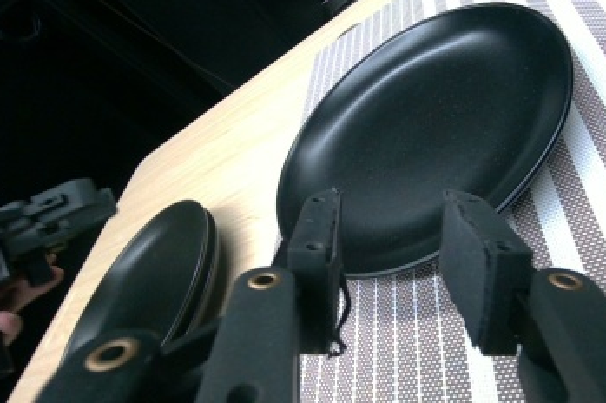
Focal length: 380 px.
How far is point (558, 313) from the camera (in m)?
0.061
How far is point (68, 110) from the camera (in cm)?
147.2
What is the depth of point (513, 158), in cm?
19.8
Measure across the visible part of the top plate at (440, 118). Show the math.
Actual size ~ 20.0 cm
Edge pixels: (283, 233), (566, 43)
Apparent size = sqrt((566 - 283)**2 + (233 - 43)**2) = 341 px
